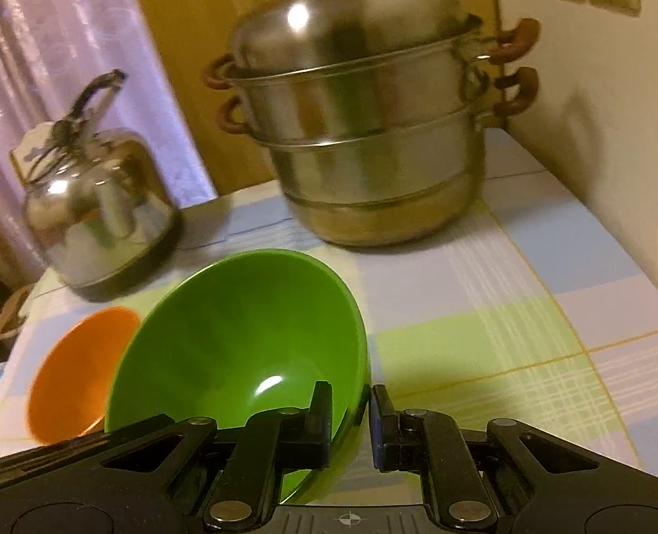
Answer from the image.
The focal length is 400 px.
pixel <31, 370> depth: 46.2 cm
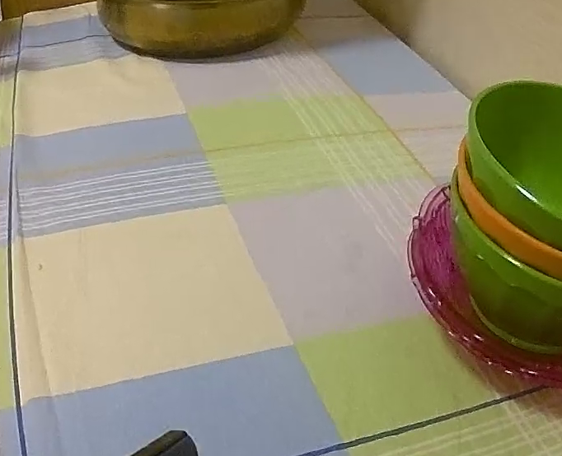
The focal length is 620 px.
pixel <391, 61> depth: 70.3 cm
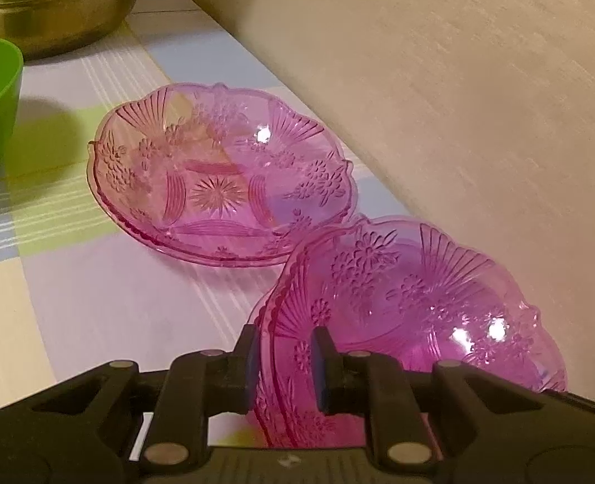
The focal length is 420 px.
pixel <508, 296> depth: 22.0 cm
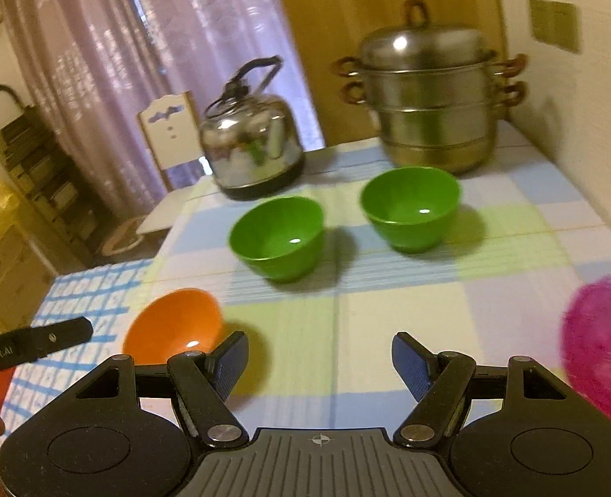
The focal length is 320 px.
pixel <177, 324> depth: 44.4 cm
